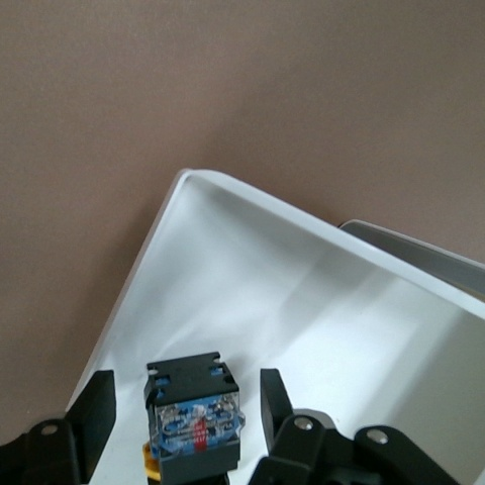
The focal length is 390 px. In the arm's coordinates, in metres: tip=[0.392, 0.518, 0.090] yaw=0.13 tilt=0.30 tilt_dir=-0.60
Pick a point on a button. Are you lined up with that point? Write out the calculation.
Button: pixel (190, 405)
Going straight down, the gripper lands at: (186, 386)
Offset right in the image ≈ -0.001 m
Offset up in the image ≈ 0.000 m
Image right, in the arm's axes = (cos(yaw), sin(yaw)) = (cos(0.13), sin(0.13)) = (0.992, 0.130)
Image up, in the arm's axes = (-sin(yaw), cos(yaw)) = (-0.130, 0.992)
Move = offset right × image right + offset up × image up = -0.001 × (0.992, 0.130) + 0.000 × (-0.130, 0.992) = (-0.001, 0.000) m
New position = tip + move = (0.392, 0.518) + (-0.001, 0.000) = (0.391, 0.518) m
Distance to move = √((-0.001)² + 0.000²) = 0.001 m
Lined up (within 0.02 m)? 0.001 < 0.02, so yes
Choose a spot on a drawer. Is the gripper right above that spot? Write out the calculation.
Drawer: pixel (151, 254)
Going straight down, the gripper lands at: (186, 386)
Offset right in the image ≈ -0.010 m
Offset up in the image ≈ 0.053 m
Image right, in the arm's axes = (cos(yaw), sin(yaw)) = (cos(0.13), sin(0.13)) = (0.992, 0.130)
Image up, in the arm's axes = (-sin(yaw), cos(yaw)) = (-0.130, 0.992)
Move = offset right × image right + offset up × image up = -0.010 × (0.992, 0.130) + 0.053 × (-0.130, 0.992) = (-0.017, 0.051) m
New position = tip + move = (0.392, 0.518) + (-0.017, 0.051) = (0.375, 0.569) m
Distance to move = √((-0.017)² + 0.051²) = 0.054 m
Lined up (within 0.02 m)? 0.054 ≥ 0.02, so no
